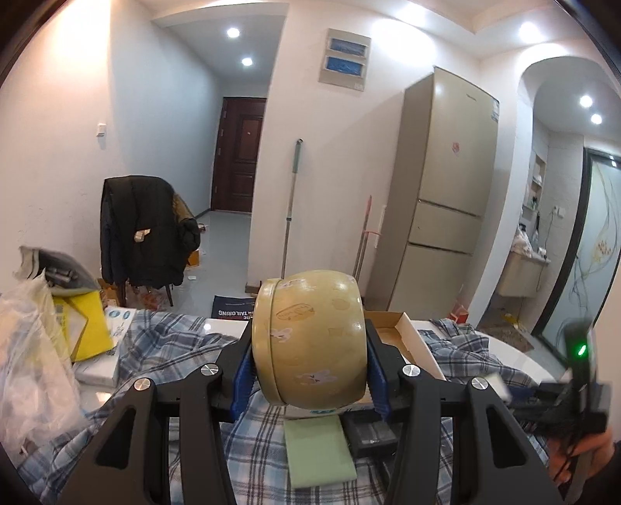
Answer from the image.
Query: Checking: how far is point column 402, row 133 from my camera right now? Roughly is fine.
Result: 137 centimetres
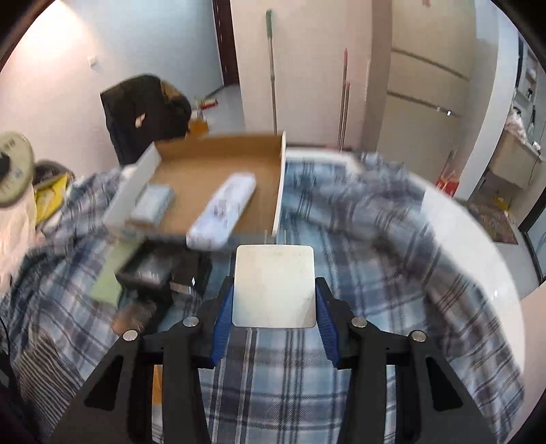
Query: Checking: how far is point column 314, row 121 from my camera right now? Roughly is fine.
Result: 143 centimetres
